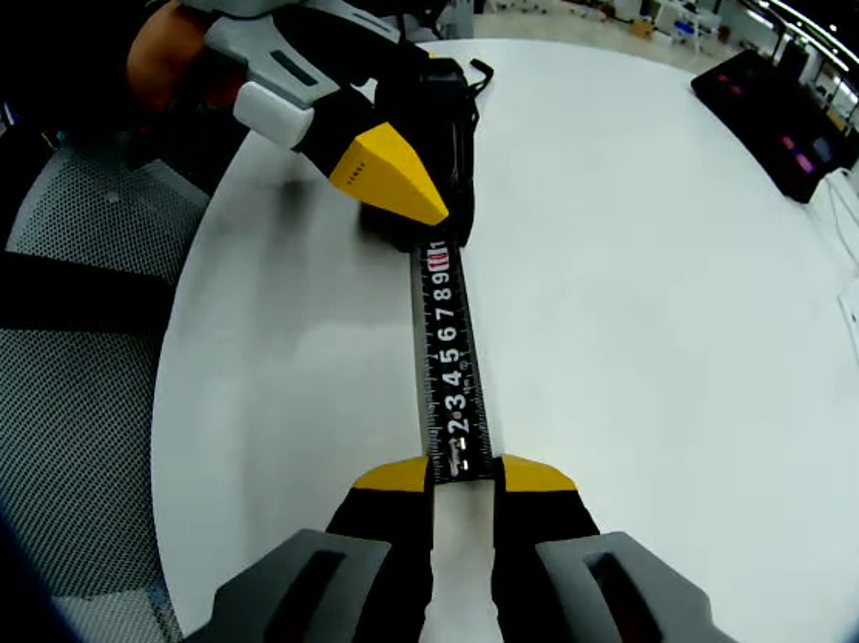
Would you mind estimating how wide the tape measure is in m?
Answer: 0.021 m.
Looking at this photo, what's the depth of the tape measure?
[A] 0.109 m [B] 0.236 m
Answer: [A]
